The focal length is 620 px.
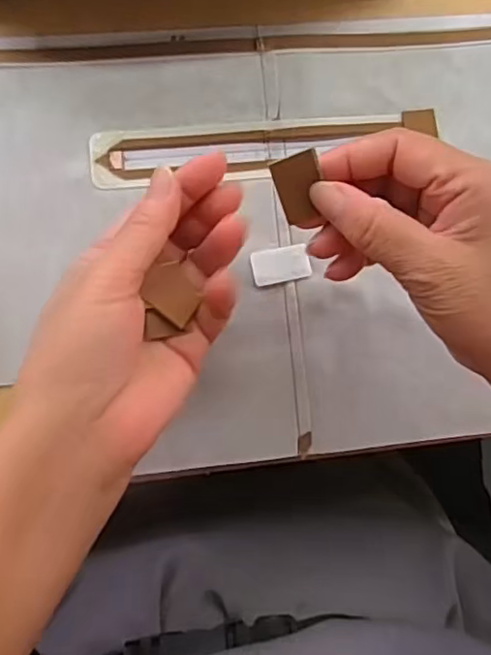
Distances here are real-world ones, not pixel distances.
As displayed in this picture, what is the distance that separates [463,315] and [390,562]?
175 millimetres

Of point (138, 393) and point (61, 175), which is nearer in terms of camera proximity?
point (138, 393)

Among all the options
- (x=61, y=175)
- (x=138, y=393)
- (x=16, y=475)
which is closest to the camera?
(x=16, y=475)

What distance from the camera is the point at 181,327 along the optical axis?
11.27 inches

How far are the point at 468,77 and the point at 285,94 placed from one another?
11.1 cm

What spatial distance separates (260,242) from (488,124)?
6.09 inches

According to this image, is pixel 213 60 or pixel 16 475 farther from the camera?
pixel 213 60

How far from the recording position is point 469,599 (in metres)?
0.369

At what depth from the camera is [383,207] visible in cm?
25.1

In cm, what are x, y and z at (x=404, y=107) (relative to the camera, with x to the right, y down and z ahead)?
(9.4, -13.1, 35.0)

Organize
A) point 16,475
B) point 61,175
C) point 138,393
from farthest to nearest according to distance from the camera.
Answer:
point 61,175 > point 138,393 > point 16,475

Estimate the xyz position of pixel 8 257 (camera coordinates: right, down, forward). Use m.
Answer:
(-0.129, -0.040, 0.337)

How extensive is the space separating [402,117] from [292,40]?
0.079 metres

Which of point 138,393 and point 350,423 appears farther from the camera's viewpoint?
point 350,423

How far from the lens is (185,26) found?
34.4 cm

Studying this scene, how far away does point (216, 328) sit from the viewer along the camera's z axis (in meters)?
0.301

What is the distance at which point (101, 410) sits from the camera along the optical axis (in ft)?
0.820

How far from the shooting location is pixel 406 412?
0.359 meters

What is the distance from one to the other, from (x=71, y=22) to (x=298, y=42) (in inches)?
5.17

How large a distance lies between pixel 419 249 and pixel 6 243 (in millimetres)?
221

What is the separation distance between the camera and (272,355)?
0.350m

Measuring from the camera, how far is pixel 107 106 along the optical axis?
33.8 centimetres

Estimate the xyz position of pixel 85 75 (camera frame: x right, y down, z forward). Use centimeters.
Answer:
(-9.1, -14.4, 33.8)
